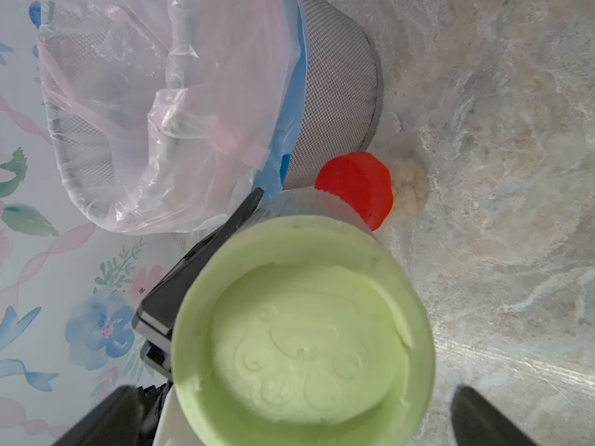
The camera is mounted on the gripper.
Operator: Imagine walking toward the camera from a point far beyond both objects along its line of sight. Which would you reach second, the red lid seen at 355,177 or the pale green round screw lid seen at 305,358?
Robot: the pale green round screw lid
Operator: If y grows downward from the top of the photo, does the pale green round screw lid seen at 305,358 have a smaller y than the red lid seen at 355,177?
Robot: no
Operator: If both were the same real size, which would look smaller in the photo: the pale green round screw lid seen at 305,358 or the red lid seen at 355,177?
Robot: the red lid
